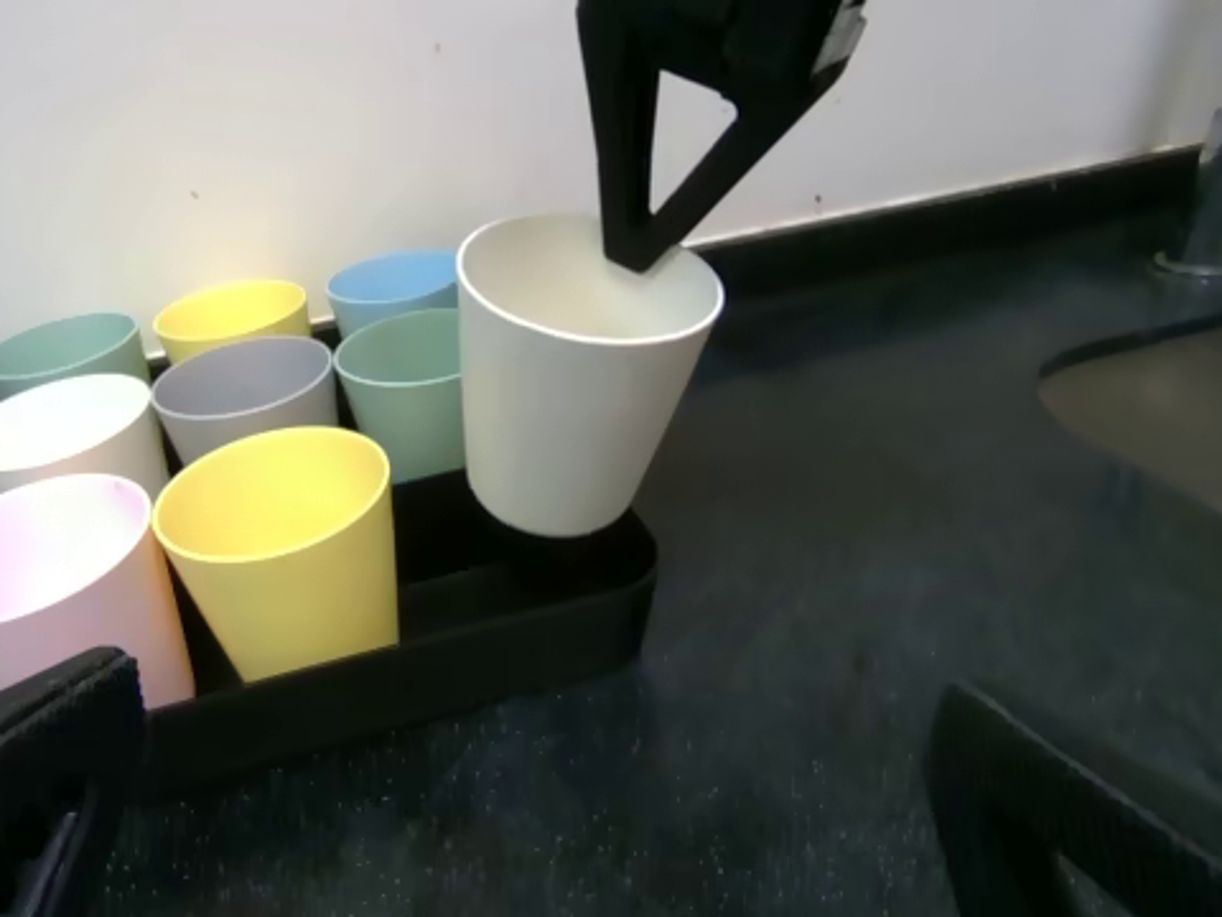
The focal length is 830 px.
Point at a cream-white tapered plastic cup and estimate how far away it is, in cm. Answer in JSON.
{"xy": [540, 370], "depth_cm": 22.0}
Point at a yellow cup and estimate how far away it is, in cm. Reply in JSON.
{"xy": [207, 314], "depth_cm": 43.2}
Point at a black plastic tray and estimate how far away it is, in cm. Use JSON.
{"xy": [546, 632], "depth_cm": 27.4}
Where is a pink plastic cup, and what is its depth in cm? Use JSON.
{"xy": [54, 531], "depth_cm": 28.3}
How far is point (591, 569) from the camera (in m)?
0.338
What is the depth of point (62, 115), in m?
0.400
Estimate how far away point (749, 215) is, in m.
0.524
